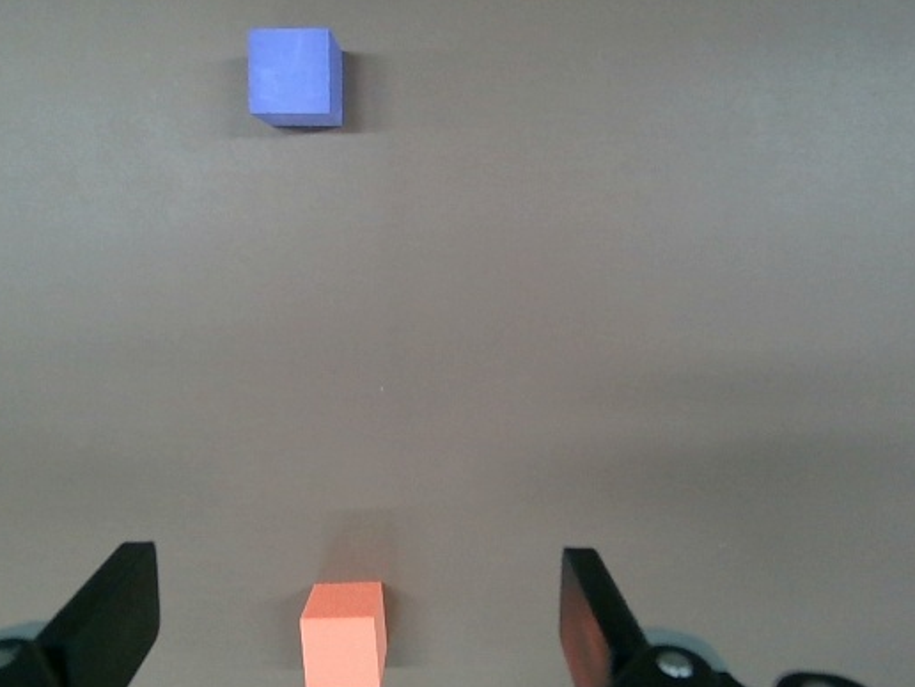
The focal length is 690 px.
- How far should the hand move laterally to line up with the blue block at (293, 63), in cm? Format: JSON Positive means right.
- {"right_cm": -7.1}
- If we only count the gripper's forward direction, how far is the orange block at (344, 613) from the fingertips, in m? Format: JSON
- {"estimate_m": 0.372}
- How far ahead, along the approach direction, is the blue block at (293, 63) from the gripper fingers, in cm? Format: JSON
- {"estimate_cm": 35.9}
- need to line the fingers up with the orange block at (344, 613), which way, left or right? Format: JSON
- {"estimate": "left"}
